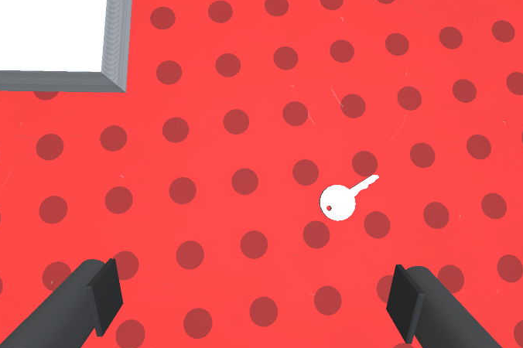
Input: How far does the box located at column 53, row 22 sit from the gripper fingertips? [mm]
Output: 199 millimetres
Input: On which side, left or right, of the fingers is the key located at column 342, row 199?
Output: right
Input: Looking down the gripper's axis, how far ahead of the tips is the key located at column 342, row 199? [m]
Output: 0.086 metres
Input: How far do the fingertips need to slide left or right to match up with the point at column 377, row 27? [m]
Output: 0.099 metres to the right
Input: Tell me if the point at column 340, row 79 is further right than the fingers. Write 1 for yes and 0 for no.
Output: 1
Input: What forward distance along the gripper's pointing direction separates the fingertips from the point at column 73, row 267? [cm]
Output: 6.2 centimetres
